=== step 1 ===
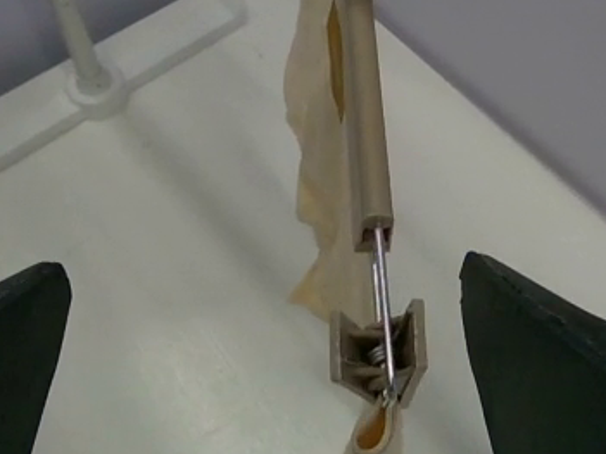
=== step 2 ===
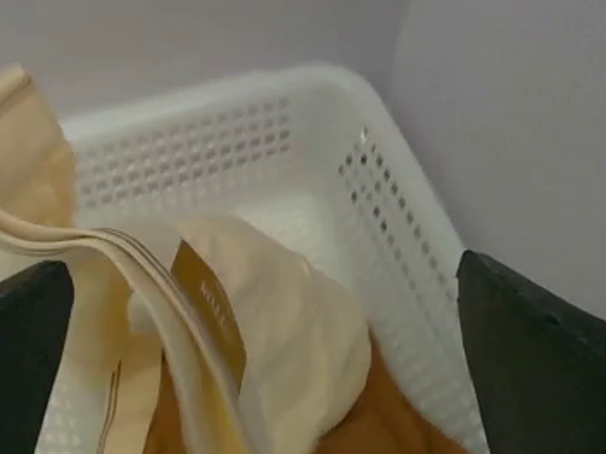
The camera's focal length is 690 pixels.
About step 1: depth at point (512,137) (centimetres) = 67.3
